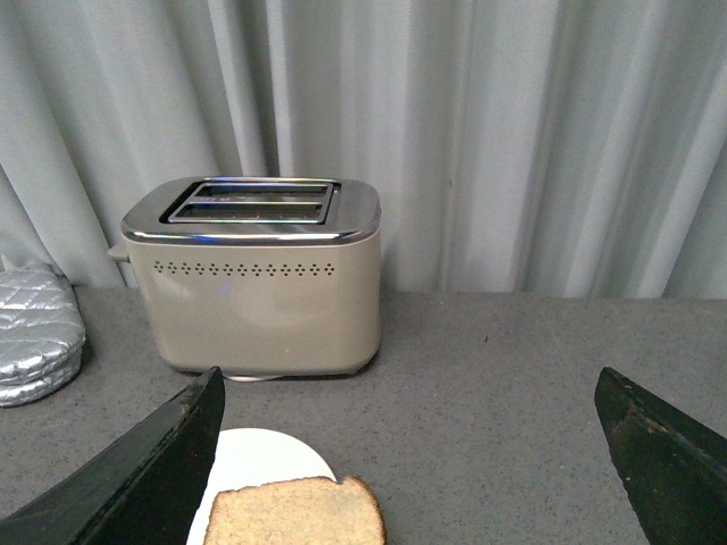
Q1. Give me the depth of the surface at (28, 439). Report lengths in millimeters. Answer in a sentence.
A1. The estimated depth of the surface at (28, 439) from the camera is 433 millimeters.

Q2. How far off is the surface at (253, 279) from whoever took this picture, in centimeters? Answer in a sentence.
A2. Looking through the camera, the surface at (253, 279) is about 42 centimeters away.

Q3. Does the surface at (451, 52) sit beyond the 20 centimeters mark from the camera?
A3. Yes

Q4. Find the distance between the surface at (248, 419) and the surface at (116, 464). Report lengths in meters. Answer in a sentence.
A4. The distance separating the surface at (248, 419) and the surface at (116, 464) is roughly 0.41 meters.

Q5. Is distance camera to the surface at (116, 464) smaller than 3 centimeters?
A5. No

